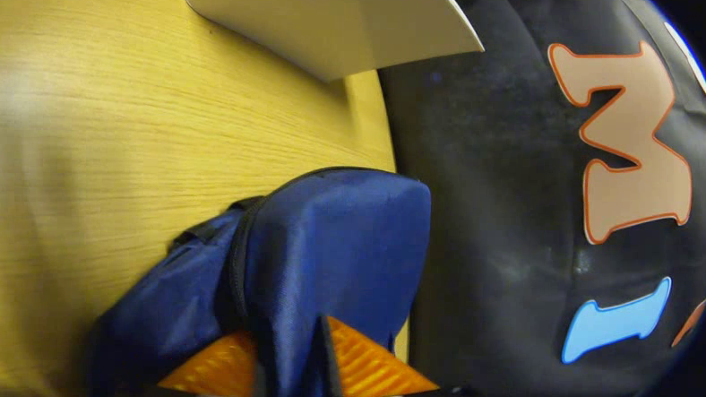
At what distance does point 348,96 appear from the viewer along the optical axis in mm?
368

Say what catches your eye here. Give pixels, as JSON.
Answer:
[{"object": "yellow wooden table", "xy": [50, 141]}, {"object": "blue schoolbag", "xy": [319, 248]}]

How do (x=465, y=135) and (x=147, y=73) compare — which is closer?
(x=147, y=73)

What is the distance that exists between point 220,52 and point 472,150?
43.3cm

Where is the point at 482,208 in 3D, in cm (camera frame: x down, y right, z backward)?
(1.8, 22.8, -46.5)

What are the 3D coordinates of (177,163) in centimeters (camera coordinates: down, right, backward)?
(-2.1, -8.7, -12.4)

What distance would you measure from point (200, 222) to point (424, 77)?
0.515 m

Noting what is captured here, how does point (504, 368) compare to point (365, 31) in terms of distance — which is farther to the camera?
point (504, 368)

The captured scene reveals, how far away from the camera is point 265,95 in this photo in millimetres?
199

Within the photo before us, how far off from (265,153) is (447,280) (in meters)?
0.436

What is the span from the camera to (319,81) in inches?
11.44

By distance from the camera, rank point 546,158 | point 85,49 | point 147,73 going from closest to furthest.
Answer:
point 85,49, point 147,73, point 546,158

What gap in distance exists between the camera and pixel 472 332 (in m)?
0.459

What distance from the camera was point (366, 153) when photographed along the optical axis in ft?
1.317

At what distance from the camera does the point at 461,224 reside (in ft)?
1.592

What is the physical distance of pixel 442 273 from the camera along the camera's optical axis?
1.642 feet

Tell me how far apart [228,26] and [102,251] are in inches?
7.40

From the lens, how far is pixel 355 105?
38.9 centimetres
